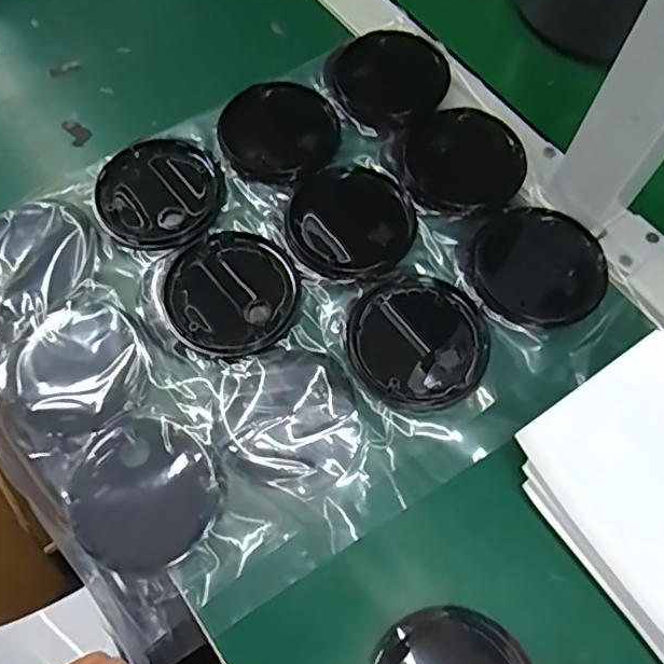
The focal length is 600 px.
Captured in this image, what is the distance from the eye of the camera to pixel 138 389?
0.323 meters

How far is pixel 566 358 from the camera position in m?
0.336

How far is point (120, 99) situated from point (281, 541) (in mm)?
317

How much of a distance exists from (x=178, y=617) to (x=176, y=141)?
0.916 ft

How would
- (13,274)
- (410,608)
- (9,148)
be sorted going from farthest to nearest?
(9,148), (13,274), (410,608)

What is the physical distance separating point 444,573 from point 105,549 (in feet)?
0.550

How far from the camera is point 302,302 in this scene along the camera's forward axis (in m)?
0.344

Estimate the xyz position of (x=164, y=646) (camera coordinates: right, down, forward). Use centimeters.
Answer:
(-7.9, 14.8, 28.4)

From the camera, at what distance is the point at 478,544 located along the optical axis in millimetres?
302

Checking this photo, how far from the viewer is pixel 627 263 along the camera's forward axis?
0.363 metres

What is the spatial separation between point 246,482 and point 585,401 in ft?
0.598

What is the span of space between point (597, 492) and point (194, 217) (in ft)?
0.890

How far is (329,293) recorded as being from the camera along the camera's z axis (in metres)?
0.348

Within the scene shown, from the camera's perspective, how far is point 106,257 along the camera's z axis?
359mm

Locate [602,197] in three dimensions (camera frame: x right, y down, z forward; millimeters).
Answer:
(151, -75, 338)

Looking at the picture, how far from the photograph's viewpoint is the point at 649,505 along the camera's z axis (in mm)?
311

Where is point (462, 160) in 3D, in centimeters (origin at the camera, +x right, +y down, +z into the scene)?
(8.3, -10.9, 38.3)

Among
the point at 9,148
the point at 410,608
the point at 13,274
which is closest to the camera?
the point at 410,608

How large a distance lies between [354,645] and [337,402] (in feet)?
0.380

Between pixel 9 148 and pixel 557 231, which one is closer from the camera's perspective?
pixel 557 231

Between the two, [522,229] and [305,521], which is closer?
[305,521]

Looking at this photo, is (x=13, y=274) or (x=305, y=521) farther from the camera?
(x=13, y=274)

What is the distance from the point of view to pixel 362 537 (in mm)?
299
